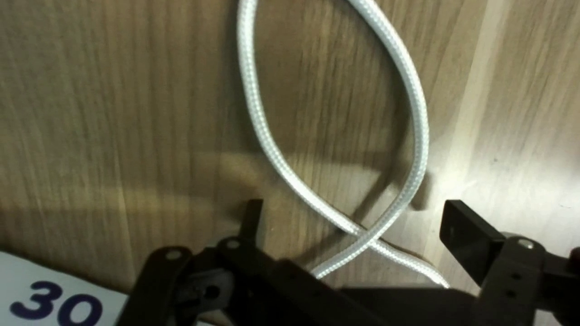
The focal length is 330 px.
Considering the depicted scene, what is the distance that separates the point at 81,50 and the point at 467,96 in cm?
16.5

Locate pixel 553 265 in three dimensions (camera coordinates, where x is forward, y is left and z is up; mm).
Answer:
(112, -88, -34)

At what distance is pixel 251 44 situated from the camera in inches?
5.22

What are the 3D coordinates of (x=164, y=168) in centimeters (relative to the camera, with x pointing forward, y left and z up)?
(15.3, 5.9, -0.2)

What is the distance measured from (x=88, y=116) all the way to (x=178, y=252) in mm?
78

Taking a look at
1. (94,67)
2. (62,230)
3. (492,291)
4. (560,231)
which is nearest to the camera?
(492,291)

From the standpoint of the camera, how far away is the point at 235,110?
146mm

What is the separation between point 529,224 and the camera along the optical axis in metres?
0.18

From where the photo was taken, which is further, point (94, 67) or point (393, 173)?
point (393, 173)

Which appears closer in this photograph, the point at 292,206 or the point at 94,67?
the point at 94,67

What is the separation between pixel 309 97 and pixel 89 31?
9.1 cm

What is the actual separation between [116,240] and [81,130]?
0.186ft

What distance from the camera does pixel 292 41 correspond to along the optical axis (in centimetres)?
13.7

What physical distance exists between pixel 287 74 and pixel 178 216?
8.6 centimetres

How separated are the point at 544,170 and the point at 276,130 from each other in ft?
0.45

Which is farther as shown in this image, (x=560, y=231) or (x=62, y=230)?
(x=560, y=231)

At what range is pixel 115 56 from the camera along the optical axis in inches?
5.27

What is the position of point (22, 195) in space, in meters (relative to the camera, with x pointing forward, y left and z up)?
(0.152, 0.123, -0.014)

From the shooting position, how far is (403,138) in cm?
15.6

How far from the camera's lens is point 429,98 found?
0.15 m

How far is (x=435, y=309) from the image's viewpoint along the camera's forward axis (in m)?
0.09

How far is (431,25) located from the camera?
0.14 m

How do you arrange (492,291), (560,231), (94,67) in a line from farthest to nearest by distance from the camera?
(560,231) → (94,67) → (492,291)
